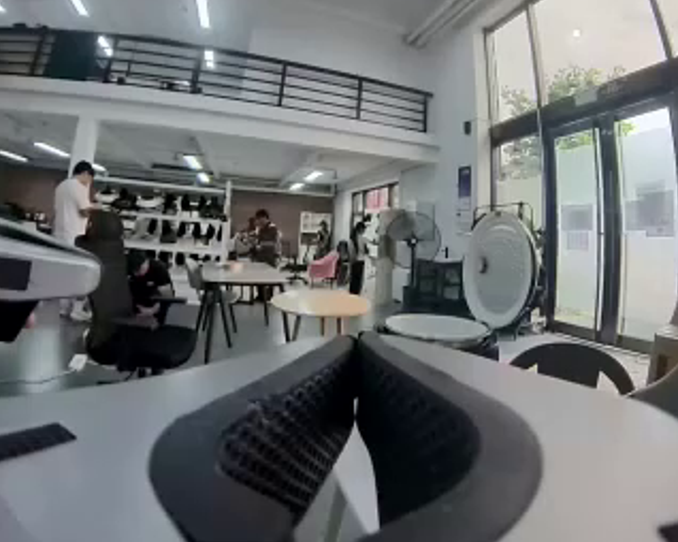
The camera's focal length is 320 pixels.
Which one is less deep in the scene, the spot at (476, 30) or the spot at (612, 316)? Answer: From the camera's viewpoint, the closer of the spot at (476, 30) and the spot at (612, 316) is the spot at (612, 316).
From this vantage point, how far off is the spot at (214, 114)? Answer: Looking through the camera, the spot at (214, 114) is about 5.24 metres away.
Can you measure the spot at (476, 30) to the spot at (612, 316)? Answer: The vector from the spot at (476, 30) to the spot at (612, 316) has a length of 5.74 metres.
Which sits closer to the camera, the spot at (114, 233) or the spot at (519, 24), in this frame? Answer: In this photo, of the spot at (114, 233) and the spot at (519, 24), the one closer to the camera is the spot at (114, 233).
